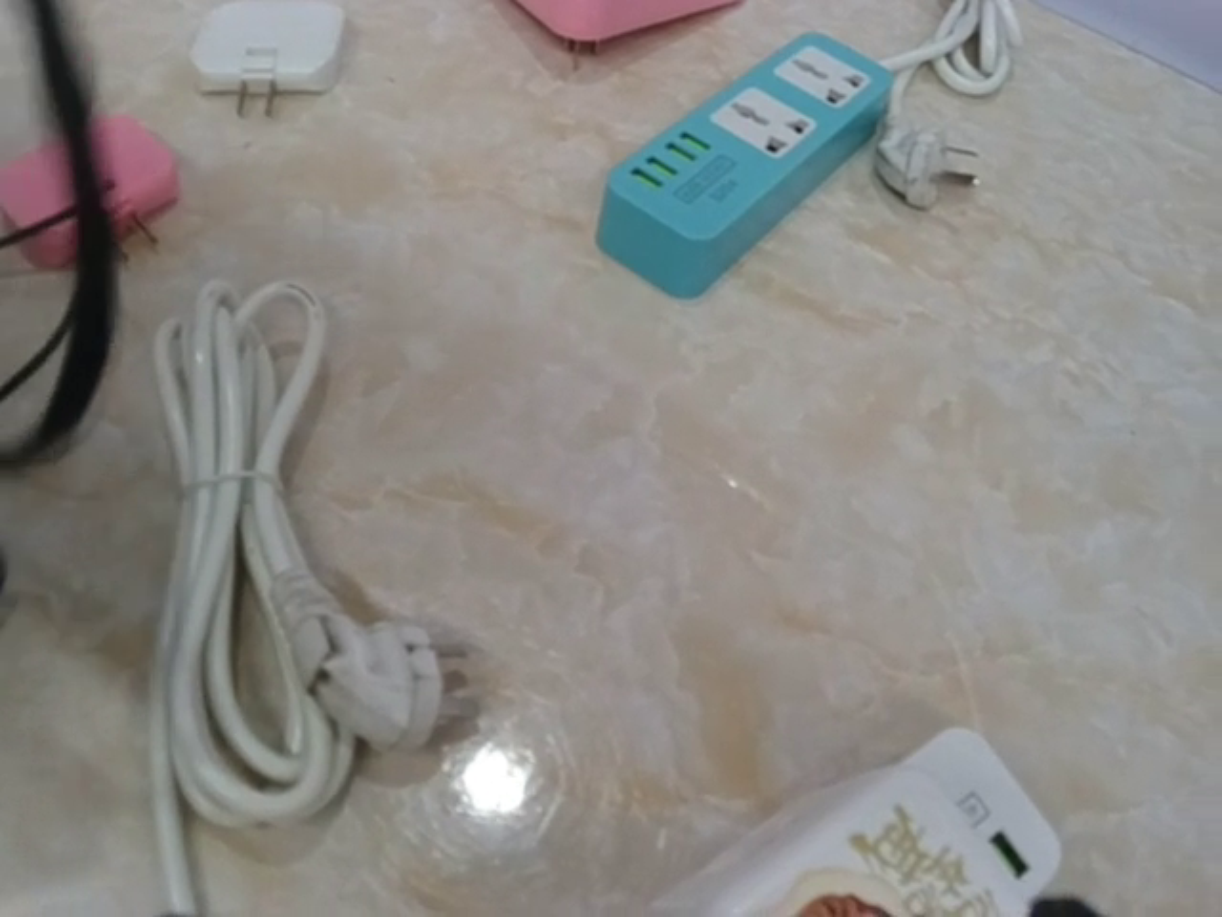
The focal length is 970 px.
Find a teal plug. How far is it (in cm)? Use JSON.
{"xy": [701, 191], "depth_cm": 34.8}
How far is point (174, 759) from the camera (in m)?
0.235
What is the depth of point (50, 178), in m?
0.340
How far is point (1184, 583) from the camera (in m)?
0.316
